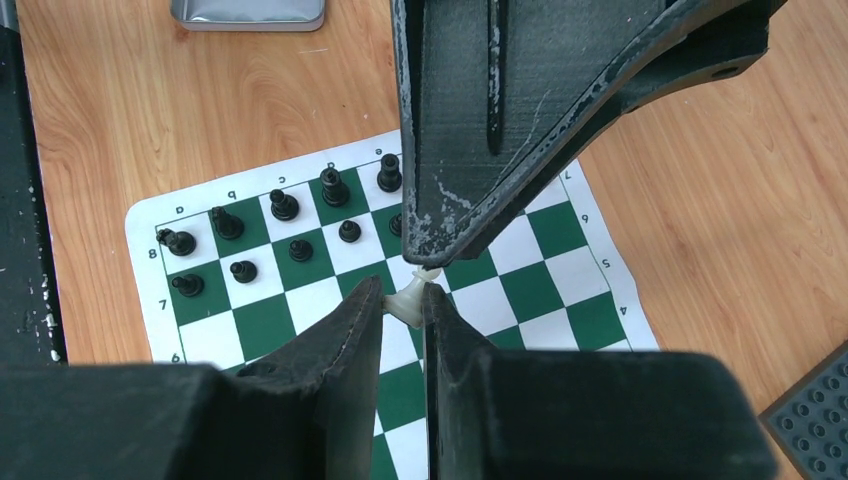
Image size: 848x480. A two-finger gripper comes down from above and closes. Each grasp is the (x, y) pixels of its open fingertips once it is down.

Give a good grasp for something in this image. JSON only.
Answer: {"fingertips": [[287, 240], [312, 266]]}

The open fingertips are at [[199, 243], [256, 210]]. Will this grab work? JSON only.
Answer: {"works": true}

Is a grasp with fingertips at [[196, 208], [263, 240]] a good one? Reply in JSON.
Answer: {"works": true}

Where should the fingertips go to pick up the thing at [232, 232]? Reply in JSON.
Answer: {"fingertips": [[208, 217], [249, 235]]}

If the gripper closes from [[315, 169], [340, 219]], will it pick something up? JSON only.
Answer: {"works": true}

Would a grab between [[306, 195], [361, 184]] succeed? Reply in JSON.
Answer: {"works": true}

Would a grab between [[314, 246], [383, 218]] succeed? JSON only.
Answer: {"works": true}

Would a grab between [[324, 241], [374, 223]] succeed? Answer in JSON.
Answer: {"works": true}

